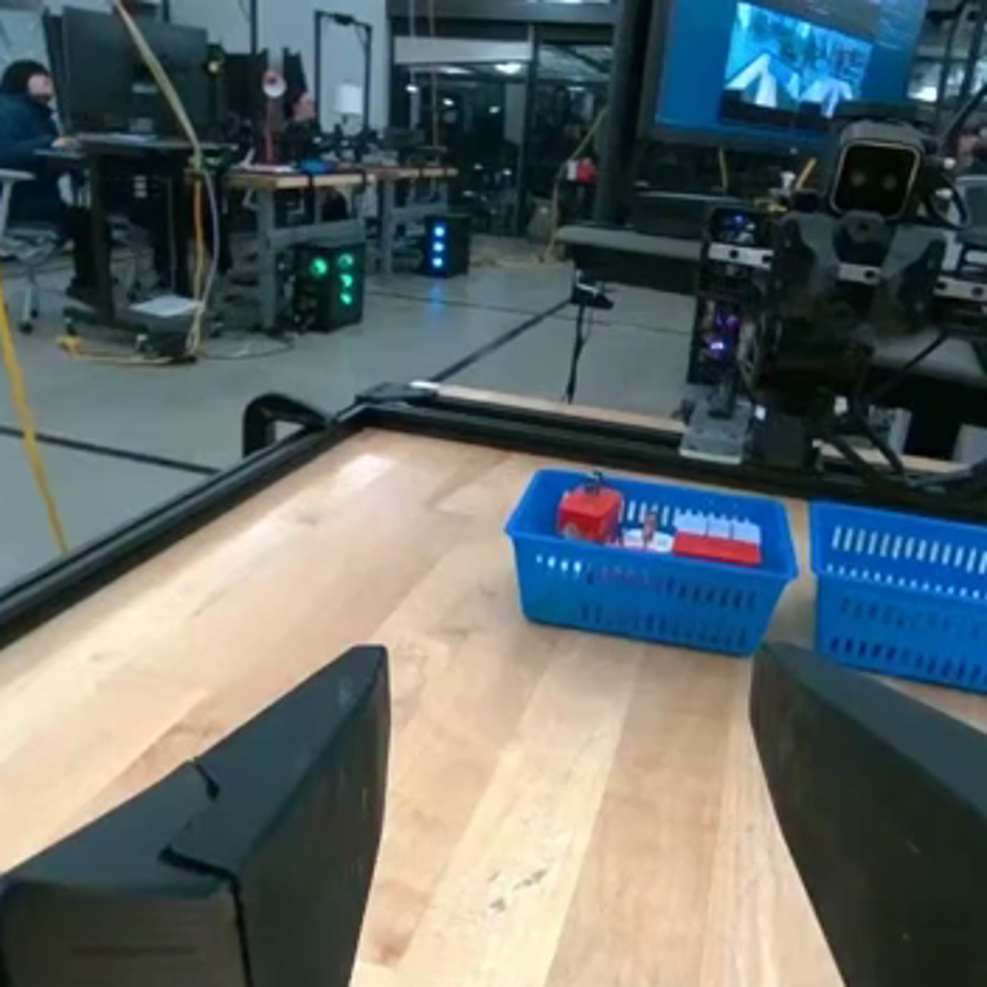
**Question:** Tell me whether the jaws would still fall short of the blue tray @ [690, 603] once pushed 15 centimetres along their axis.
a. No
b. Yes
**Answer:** b. Yes

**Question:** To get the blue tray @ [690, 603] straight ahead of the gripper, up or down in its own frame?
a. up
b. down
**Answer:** b. down

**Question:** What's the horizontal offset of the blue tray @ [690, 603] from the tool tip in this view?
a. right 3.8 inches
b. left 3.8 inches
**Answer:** a. right 3.8 inches

